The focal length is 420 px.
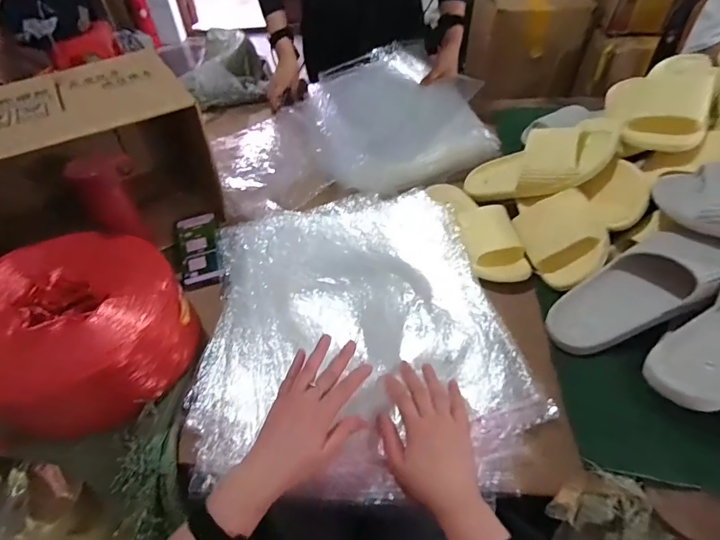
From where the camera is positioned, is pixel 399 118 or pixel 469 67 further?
pixel 469 67

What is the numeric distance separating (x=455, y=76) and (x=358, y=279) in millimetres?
650

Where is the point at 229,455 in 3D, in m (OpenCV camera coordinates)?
(-0.156, 0.220, 0.488)

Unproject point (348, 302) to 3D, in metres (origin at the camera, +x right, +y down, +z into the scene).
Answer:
(-0.018, 0.047, 0.613)

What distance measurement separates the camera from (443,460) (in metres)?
0.479

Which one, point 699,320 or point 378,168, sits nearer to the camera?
point 699,320

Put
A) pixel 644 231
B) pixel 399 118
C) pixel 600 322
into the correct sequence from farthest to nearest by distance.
pixel 399 118 → pixel 644 231 → pixel 600 322

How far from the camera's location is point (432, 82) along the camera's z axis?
1032mm

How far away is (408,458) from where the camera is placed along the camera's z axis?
482 mm

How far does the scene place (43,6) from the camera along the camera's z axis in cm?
203.0

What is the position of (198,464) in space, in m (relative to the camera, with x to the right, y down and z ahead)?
(-0.193, 0.231, 0.488)

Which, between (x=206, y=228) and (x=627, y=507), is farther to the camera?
(x=206, y=228)

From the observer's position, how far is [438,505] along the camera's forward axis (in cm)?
45.1

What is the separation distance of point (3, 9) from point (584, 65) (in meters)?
2.905

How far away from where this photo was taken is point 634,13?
2.110m

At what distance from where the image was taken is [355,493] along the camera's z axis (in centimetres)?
48.2

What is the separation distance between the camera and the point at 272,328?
22.93 inches

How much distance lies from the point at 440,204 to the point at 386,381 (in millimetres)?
316

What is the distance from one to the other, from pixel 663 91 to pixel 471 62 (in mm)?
1993

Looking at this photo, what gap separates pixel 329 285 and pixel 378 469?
0.259 meters

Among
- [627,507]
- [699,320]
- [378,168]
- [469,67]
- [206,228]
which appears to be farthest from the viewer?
[469,67]

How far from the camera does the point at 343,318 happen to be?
0.596 m

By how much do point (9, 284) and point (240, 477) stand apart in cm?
41.5
